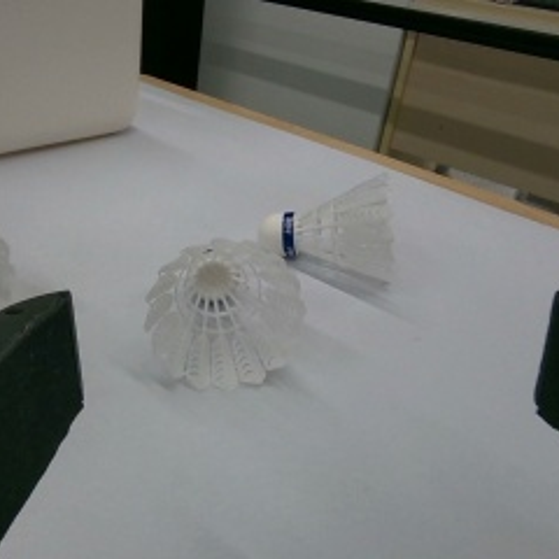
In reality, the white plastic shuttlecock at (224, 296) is 64mm wide.
